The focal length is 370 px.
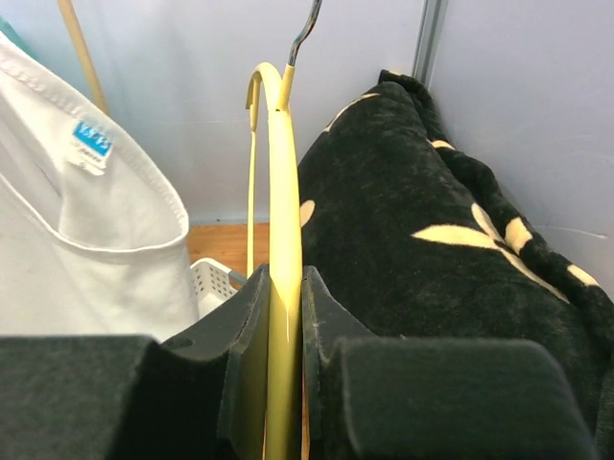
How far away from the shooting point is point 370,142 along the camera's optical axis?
51.5cm

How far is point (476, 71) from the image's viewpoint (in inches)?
21.33

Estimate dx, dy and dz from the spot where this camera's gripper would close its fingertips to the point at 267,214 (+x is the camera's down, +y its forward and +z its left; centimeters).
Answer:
(-5.2, 74.7, 8.2)

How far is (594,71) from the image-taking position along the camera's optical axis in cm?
35.0

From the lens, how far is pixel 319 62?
69.2cm

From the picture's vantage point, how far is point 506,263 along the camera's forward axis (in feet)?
1.071

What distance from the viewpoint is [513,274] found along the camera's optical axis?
12.30 inches

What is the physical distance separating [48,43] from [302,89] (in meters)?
0.451

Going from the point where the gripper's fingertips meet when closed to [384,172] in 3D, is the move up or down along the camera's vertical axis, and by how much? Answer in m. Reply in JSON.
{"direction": "up", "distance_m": 0.087}

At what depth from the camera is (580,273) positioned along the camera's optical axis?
280mm

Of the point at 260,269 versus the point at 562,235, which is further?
the point at 562,235

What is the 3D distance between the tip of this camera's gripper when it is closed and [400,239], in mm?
242

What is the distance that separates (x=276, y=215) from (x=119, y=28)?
0.670m

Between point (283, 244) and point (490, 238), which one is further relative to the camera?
point (490, 238)

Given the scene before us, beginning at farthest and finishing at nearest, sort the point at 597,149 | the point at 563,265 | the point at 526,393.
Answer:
the point at 597,149
the point at 563,265
the point at 526,393

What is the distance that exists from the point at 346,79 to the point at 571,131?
43.0 centimetres

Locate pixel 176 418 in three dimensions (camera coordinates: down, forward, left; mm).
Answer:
(23, 44, 15)

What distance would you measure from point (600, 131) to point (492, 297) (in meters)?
0.200

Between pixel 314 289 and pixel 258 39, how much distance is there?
2.149 ft

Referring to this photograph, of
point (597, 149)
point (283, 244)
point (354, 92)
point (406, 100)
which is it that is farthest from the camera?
point (354, 92)

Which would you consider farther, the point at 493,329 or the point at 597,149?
the point at 597,149

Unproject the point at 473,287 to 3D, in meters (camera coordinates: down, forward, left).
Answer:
(0.050, 0.306, -0.140)

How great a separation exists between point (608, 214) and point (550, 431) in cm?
40.6

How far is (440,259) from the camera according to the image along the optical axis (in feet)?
1.103

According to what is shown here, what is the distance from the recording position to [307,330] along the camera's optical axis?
0.087 metres

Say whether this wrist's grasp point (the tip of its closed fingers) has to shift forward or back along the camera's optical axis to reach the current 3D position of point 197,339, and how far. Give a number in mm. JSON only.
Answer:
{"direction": "back", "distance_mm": 73}

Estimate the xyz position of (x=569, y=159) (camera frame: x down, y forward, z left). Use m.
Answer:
(-0.070, 0.380, -0.273)
